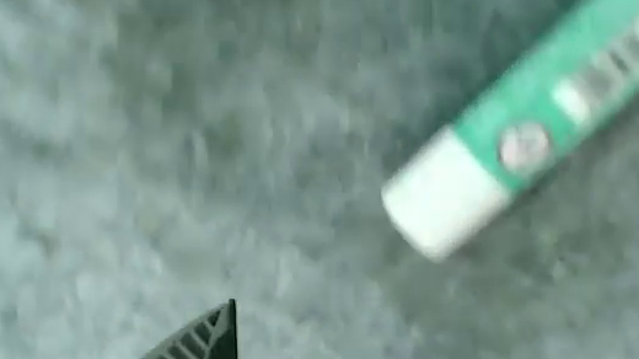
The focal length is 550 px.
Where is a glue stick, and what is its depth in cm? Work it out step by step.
Position in the image: (541, 119)
Edge pixels: (516, 61), (587, 137)
Apparent size = sqrt((587 - 516)^2 + (137 - 61)^2) = 104 px
True size ≈ 2.2 cm
Depth = focal length * true size / apparent size = 550 * 2.2 / 104 = 11.6 cm
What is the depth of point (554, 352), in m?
0.182
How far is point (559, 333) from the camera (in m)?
0.177
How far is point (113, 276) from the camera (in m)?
0.148
